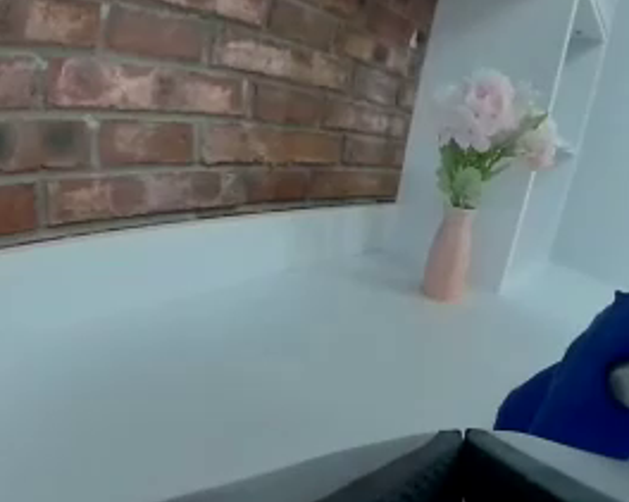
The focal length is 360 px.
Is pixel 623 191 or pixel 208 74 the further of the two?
pixel 623 191

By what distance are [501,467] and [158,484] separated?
21.9cm

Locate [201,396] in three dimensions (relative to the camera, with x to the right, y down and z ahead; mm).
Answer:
(-93, 111, 286)

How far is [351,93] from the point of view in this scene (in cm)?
58.3

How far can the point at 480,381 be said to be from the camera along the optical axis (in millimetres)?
306

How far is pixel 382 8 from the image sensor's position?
544 mm

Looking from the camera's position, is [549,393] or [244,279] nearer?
[549,393]

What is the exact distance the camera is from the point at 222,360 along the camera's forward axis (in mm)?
328

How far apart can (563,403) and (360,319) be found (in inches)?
10.45

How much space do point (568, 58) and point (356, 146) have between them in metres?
0.471

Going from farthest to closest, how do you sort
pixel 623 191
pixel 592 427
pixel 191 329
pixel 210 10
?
pixel 623 191 > pixel 210 10 > pixel 191 329 > pixel 592 427

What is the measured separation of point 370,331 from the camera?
0.384 meters

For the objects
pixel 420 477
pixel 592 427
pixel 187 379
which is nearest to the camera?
pixel 420 477

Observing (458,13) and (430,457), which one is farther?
(458,13)

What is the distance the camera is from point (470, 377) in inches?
12.29

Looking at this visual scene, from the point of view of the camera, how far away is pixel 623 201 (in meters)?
0.547

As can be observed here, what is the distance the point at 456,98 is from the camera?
32.9 cm

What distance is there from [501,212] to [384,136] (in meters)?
0.294

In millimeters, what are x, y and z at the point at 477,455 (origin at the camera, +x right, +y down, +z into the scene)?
(41, 58, 85)

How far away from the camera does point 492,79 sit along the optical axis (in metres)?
0.327

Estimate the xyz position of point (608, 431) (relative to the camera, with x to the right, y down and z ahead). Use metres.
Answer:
(0.148, 0.103, 0.136)

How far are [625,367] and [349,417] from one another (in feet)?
0.664

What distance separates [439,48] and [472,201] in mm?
282
